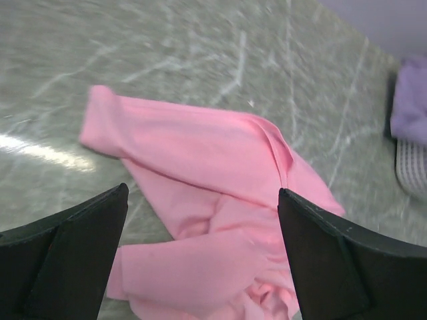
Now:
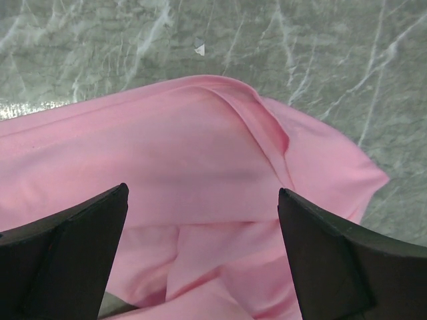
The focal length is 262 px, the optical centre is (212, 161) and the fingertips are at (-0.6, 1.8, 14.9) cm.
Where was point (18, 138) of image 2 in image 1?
[150, 111]
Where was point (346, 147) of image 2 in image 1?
[321, 185]
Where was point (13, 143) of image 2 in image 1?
[146, 113]
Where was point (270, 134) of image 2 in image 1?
[281, 159]
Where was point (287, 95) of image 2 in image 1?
[290, 143]
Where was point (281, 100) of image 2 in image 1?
[288, 144]
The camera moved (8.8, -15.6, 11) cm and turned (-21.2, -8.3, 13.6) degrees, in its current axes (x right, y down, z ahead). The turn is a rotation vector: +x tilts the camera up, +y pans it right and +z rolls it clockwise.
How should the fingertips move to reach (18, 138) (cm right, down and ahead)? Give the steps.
In image 1: (150, 111)
Lens distortion: small
Without the rotation = (150, 111) rotated by (21.2, 8.3, -13.6) degrees = (160, 16)
Parallax in x = 160 - 18 = 142 px
Pixels from centre = 160 - 212 = -52 px
Depth = (focal length × move right - pixels from centre × move ahead) / parallax = (262 × 8.8 - (-52) × 11) / 142 = (2305.6 - (-572)) / 142 = 2877.6 / 142 = 20.3 cm
Right of the camera ≈ -15.3 cm
Down from the camera ≈ -1.8 cm
Offset = (right, down, depth) - fingertips = (-15.3, -1.8, 20.3) - (-0.6, 1.8, 14.9) = (-14.7, -3.6, 5.4) cm
Would closing now pinch that exact spot? no
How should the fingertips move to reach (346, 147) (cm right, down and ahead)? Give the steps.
In image 1: (321, 185)
Lens distortion: small
Without the rotation = (321, 185) rotated by (21.2, 8.3, -13.6) degrees = (367, 49)
Parallax in y = 49 - 147 = -98 px
Pixels from centre = 49 - 161 = -112 px
Depth = (focal length × move down - pixels from centre × move ahead) / parallax = (262 × (-15.6) - (-112) × 11) / (-98) = (-4087.2 - (-1232)) / (-98) = -2855.2 / (-98) = 29.1 cm
Right of the camera ≈ 15.0 cm
Down from the camera ≈ -1.6 cm
Offset = (right, down, depth) - fingertips = (15.0, -1.6, 29.1) - (-0.6, 1.8, 14.9) = (15.6, -3.4, 14.2) cm
Would closing now pinch that exact spot? no
